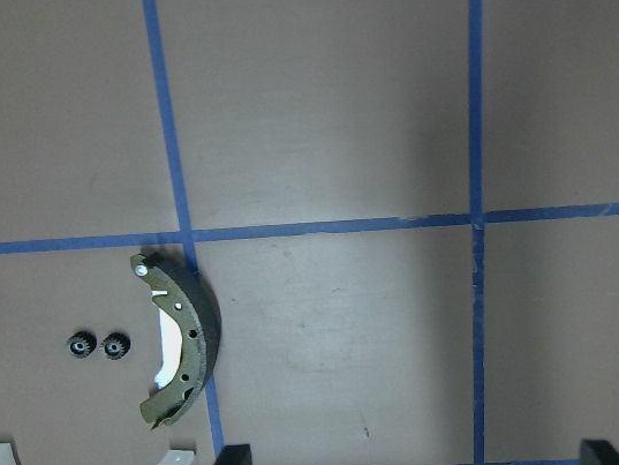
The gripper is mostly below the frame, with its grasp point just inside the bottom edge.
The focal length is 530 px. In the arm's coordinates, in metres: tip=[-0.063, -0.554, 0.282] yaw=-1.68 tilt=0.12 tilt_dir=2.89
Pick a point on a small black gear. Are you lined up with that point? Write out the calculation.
Small black gear: pixel (115, 345)
Going straight down, the gripper lands at: (393, 249)
Gap right in the picture ≈ -0.242 m
Gap up in the picture ≈ -0.079 m
Picture right, in the arm's axes = (cos(yaw), sin(yaw)) = (cos(-1.68), sin(-1.68)) = (-0.109, -0.994)
Picture up, in the arm's axes = (-sin(yaw), cos(yaw)) = (0.994, -0.109)
Move = gap right · picture right + gap up · picture up = -0.242 · (-0.109, -0.994) + (-0.079) · (0.994, -0.109) = (-0.052, 0.249) m
Target = tip + move = (-0.063, -0.554) + (-0.052, 0.249) = (-0.115, -0.305) m
Distance to move = √((-0.052)² + 0.249²) = 0.254 m
Lined up (within 0.02 m)? 0.254 ≥ 0.02, so no
